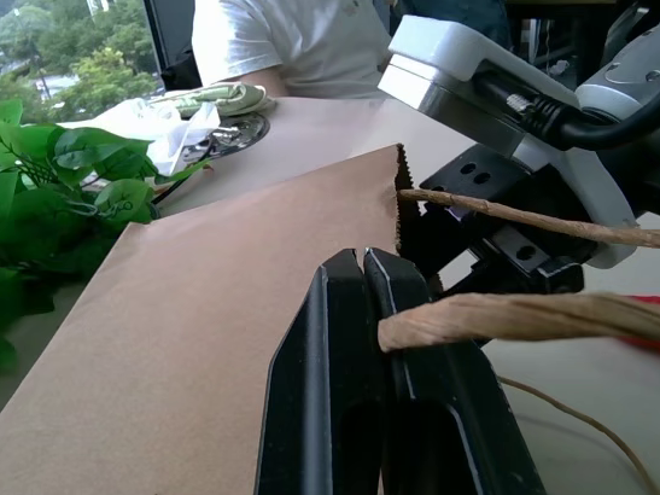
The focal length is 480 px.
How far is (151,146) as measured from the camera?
51.6 cm

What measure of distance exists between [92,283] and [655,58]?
0.800 feet

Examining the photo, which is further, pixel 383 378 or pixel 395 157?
pixel 395 157

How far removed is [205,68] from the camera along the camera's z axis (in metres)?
0.879

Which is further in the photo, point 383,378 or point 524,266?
point 524,266

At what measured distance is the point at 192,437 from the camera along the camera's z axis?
0.124 metres

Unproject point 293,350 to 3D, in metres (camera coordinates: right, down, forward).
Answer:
(-0.005, 0.014, 0.066)

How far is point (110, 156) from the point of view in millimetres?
418

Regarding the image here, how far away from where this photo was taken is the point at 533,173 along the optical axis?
0.524 feet

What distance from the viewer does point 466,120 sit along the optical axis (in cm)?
15.2

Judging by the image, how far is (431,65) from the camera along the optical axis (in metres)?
0.137

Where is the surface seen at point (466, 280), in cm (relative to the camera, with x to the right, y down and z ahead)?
(5.3, 1.3, 18.5)

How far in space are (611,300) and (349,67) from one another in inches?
38.05

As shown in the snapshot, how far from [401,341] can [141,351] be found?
120mm

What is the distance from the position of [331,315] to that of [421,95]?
9.9 cm

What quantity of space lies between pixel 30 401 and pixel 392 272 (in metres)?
0.141

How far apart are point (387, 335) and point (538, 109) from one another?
9.5 cm

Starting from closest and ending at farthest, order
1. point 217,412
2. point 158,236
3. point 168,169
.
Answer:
1. point 217,412
2. point 158,236
3. point 168,169

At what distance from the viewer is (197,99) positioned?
2.280 feet

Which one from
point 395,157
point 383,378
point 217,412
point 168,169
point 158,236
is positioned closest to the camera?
point 383,378

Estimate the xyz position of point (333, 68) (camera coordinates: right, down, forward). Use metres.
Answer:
(0.009, -0.359, 0.947)

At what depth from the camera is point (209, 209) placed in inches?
8.45

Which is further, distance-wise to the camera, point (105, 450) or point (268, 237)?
point (268, 237)
